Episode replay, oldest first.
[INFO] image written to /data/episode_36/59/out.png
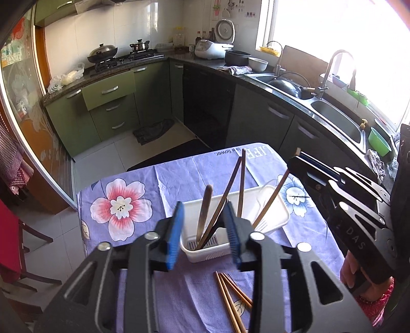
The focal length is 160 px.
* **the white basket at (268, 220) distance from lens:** 18.2 centimeters
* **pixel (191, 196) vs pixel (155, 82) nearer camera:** Pixel (191, 196)
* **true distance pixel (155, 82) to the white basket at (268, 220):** 157.6 centimeters
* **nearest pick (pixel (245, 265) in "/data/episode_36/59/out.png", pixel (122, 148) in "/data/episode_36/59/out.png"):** Pixel (245, 265) in "/data/episode_36/59/out.png"
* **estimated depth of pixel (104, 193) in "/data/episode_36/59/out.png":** 35.6 centimeters
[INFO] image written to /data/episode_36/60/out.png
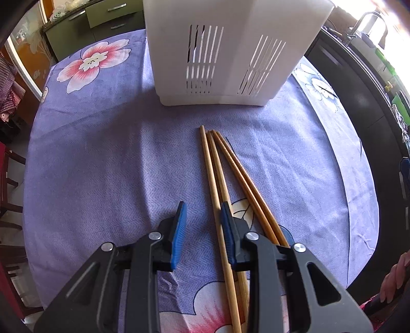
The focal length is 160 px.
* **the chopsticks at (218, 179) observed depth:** 14.0 centimeters
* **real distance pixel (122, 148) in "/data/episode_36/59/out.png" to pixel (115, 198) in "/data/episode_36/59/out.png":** 131.9 centimeters
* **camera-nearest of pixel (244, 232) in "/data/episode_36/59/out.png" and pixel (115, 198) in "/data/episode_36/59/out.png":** Pixel (244, 232) in "/data/episode_36/59/out.png"
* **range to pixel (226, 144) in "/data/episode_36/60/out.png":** 15.1 centimeters
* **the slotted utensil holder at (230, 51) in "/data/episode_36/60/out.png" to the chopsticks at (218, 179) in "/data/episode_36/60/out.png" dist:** 11.0 centimeters
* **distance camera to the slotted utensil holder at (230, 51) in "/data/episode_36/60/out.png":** 9.7 centimeters
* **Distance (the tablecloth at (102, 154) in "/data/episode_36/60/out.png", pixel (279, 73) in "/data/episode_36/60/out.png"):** 19.1 centimeters
